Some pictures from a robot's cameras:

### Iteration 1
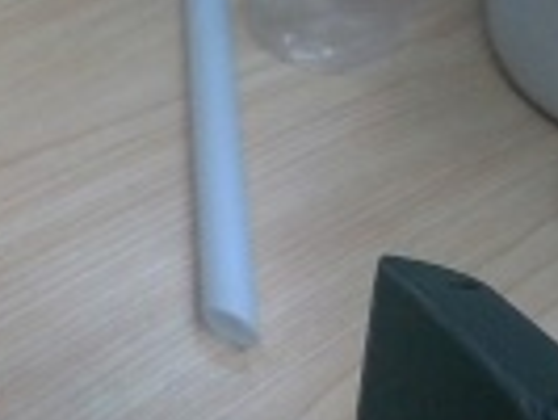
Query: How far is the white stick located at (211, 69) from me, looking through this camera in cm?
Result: 26.1 cm
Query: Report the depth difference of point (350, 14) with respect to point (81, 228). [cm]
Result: 4.8 cm
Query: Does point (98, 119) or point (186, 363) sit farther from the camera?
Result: point (98, 119)

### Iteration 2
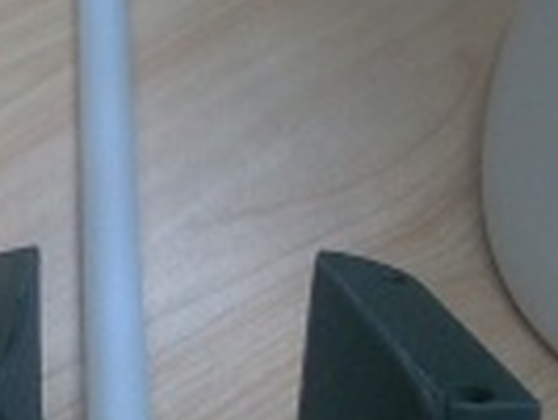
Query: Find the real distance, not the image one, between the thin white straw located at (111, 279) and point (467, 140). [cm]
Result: 10.3 cm
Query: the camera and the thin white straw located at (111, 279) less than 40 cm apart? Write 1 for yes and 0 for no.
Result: 1
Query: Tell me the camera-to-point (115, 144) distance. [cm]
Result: 20.7 cm
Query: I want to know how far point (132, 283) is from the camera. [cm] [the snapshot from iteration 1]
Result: 21.8 cm
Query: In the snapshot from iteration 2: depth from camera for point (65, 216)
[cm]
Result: 19.9 cm
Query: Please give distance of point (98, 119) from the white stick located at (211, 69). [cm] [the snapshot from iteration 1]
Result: 3.5 cm
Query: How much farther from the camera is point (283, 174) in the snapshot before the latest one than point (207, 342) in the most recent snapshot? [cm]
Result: 6.0 cm
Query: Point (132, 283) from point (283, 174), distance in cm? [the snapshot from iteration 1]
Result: 5.6 cm
